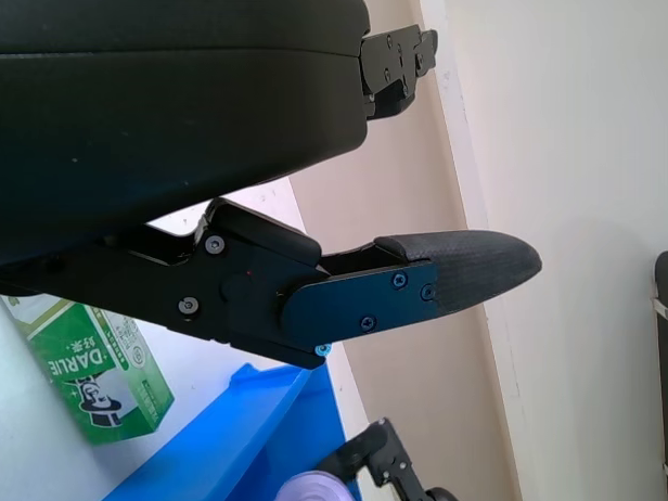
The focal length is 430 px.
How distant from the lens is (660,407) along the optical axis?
0.79 metres

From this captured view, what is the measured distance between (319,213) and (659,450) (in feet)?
2.67

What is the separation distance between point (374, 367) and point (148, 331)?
55.5cm

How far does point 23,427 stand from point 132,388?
4.5 cm

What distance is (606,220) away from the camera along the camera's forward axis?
2.190 feet

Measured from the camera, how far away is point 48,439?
0.20 meters

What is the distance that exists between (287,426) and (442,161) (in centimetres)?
40.9

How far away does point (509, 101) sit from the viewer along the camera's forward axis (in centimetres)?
61.4

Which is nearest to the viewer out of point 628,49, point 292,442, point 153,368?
point 153,368

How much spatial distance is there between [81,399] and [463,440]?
0.78 meters

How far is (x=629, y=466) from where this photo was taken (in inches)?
33.16

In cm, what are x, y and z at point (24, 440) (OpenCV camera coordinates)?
(-13.5, 8.3, 18.5)

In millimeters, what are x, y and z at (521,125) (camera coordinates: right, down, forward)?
(278, -186, 625)

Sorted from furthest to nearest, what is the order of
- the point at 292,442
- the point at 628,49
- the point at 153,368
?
the point at 628,49
the point at 292,442
the point at 153,368

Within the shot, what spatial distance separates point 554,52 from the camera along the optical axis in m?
0.59

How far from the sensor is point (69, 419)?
0.20 m

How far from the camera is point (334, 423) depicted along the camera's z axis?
1.066 feet

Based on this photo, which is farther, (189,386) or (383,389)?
(383,389)

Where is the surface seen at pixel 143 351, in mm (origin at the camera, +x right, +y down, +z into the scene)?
(-97, 52, 216)

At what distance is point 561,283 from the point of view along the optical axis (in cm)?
71.0

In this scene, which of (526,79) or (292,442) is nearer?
(292,442)

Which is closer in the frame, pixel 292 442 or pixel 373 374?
pixel 292 442

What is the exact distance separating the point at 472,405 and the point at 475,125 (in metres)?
0.50
